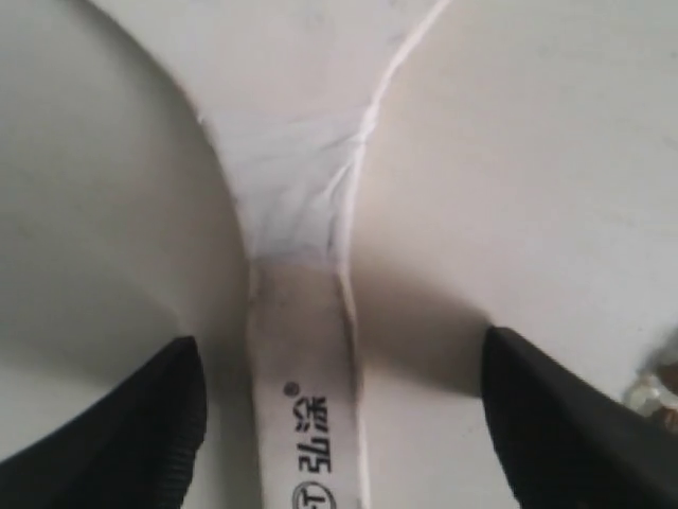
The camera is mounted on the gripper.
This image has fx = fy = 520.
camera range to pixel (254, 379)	11.6 cm
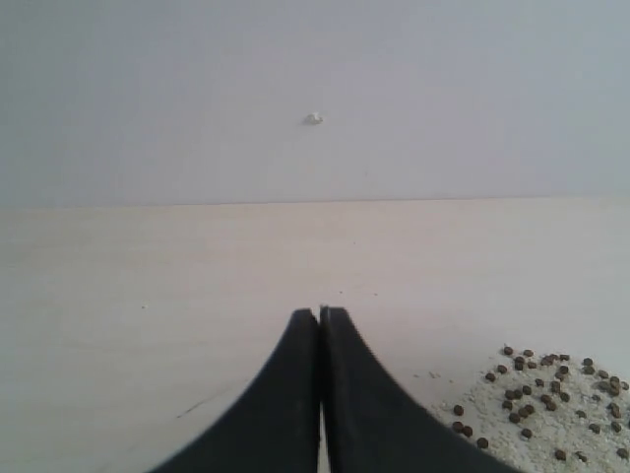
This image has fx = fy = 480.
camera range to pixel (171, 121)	62.0 cm
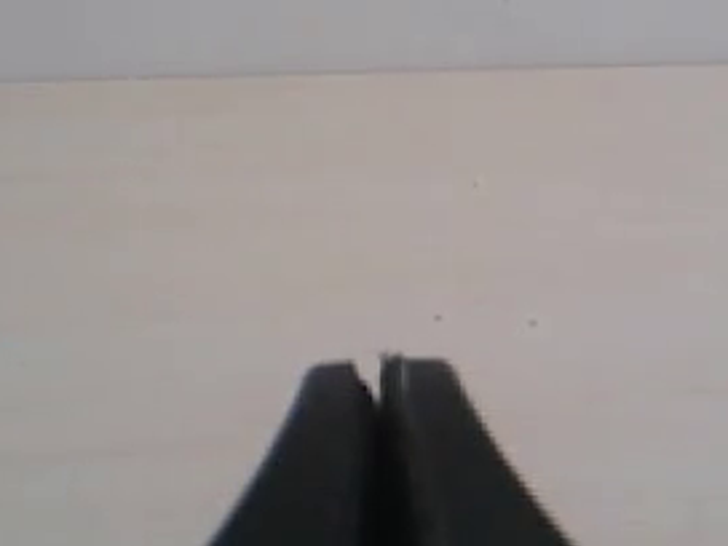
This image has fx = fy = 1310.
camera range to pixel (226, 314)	51.8 cm
